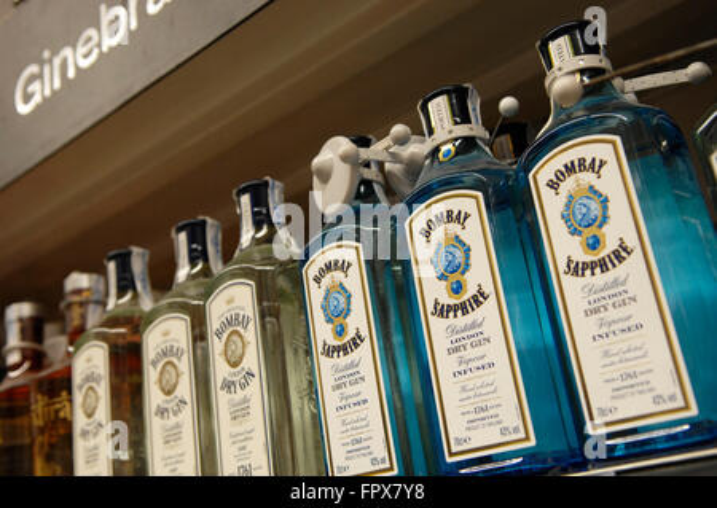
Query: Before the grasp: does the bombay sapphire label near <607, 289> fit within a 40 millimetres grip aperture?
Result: No.
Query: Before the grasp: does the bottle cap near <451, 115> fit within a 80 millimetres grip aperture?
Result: Yes.
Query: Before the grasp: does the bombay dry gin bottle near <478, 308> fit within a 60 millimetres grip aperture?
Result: No.
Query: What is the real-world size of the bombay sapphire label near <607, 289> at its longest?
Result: 172 millimetres.
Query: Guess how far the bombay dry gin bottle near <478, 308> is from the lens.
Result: 854 millimetres.
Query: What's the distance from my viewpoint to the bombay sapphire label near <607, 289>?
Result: 800 millimetres.
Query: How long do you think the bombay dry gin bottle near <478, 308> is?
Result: 246 millimetres.
